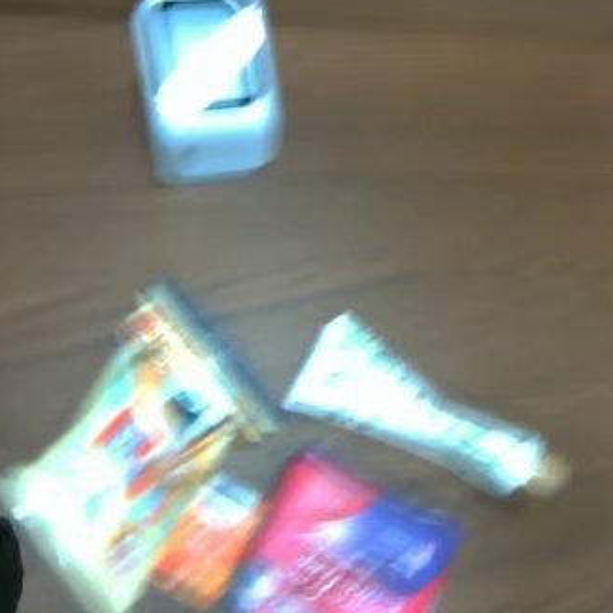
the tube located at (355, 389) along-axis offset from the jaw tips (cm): 34.8
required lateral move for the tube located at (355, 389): right
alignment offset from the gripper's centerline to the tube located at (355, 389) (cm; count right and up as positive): 2.0, -18.0
